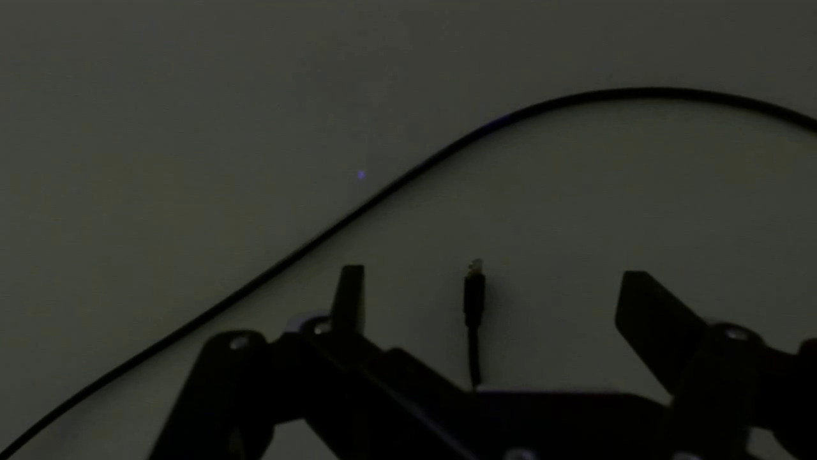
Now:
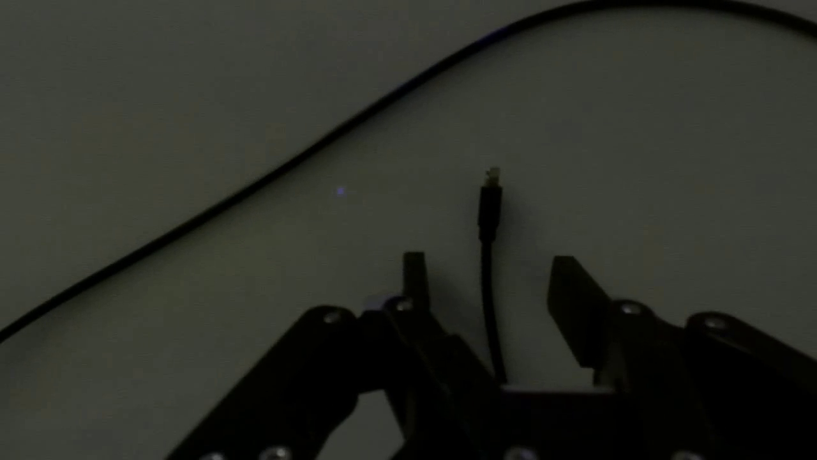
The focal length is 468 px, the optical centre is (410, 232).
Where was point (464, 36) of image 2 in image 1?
[444, 138]
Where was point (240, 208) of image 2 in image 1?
[244, 306]
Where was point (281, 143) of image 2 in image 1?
[278, 245]
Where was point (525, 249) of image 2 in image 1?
[511, 333]
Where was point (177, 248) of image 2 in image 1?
[188, 344]
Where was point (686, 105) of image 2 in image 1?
[662, 191]
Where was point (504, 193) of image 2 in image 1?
[488, 281]
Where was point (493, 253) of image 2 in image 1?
[480, 338]
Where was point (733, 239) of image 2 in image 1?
[713, 317]
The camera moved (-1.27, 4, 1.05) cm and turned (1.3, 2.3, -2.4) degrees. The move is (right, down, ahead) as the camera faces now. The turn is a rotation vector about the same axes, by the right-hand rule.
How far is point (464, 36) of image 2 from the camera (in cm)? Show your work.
In image 1: (444, 138)
Lens distortion: small
Corrected for the turn = (444, 138) rotated by (-1.3, -2.3, 2.4) degrees = (429, 150)
Parallax in y = 150 - 36 = 114 px
Pixels from centre = 150 - 232 = -82 px
Depth = (focal length * move down - pixels from centre * move ahead) / parallax = (468 * 4 - (-82) * 1.05) / 114 = (1872 - (-86.1)) / 114 = 1958.1 / 114 = 17.2 cm
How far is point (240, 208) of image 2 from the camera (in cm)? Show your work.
In image 1: (244, 306)
Lens distortion: small
Corrected for the turn = (244, 306) rotated by (-1.3, -2.3, 2.4) degrees = (219, 311)
Parallax in y = 311 - 208 = 103 px
Pixels from centre = 311 - 232 = 79 px
Depth = (focal length * move down - pixels from centre * move ahead) / parallax = (468 * 4 - 79 * 1.05) / 103 = (1872 - 82.95) / 103 = 1789.05 / 103 = 17.4 cm
